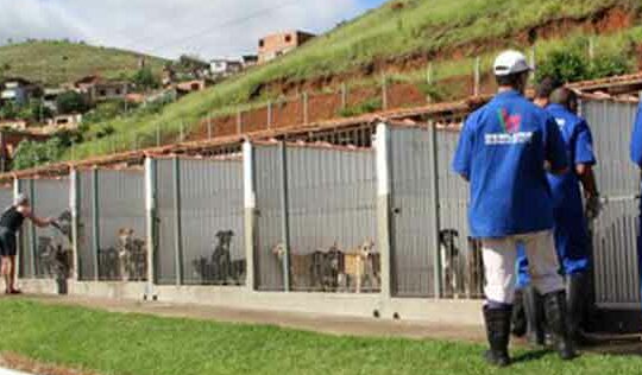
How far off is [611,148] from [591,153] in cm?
201

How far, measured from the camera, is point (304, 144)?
12896 mm

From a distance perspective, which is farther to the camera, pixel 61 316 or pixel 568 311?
pixel 61 316

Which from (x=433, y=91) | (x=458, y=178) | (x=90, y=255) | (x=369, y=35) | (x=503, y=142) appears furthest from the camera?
(x=369, y=35)

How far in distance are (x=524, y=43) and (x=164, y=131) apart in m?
17.4

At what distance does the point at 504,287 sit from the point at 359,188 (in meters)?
5.22

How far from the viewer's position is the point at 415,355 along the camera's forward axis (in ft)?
23.7

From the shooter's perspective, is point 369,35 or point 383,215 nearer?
point 383,215

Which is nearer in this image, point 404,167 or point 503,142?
point 503,142

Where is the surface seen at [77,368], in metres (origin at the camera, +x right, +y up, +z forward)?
(-1.95, -1.45, 8.90)

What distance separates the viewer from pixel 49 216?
17994 mm

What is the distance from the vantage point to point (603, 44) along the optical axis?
131 feet

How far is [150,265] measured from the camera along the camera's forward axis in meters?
14.9

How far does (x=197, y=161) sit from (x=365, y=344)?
7185mm

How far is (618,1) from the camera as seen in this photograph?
4548cm

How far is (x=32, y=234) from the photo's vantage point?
1803 centimetres

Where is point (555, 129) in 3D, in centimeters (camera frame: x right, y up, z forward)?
(140, 34, 659)

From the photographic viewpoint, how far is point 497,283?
259 inches

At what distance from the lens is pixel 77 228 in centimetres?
1667

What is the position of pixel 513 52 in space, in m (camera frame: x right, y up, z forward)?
(1.17, 0.83, 6.78)

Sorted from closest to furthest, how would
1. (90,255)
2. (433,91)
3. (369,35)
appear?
(90,255) → (433,91) → (369,35)

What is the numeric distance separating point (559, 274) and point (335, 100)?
4062 cm

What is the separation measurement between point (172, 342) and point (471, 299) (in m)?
2.76
